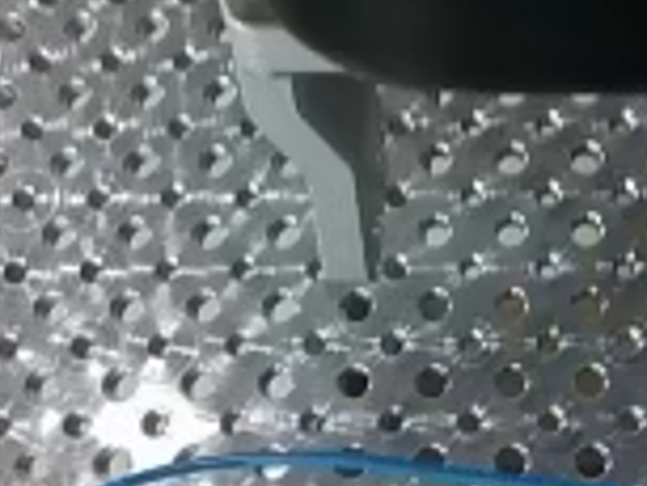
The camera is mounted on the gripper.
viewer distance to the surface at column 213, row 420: 33 cm.
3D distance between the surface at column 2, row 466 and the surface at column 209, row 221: 8 cm.
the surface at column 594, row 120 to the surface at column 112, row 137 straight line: 13 cm.
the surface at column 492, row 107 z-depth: 34 cm.
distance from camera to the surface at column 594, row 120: 34 cm.
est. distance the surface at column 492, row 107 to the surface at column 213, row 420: 11 cm.
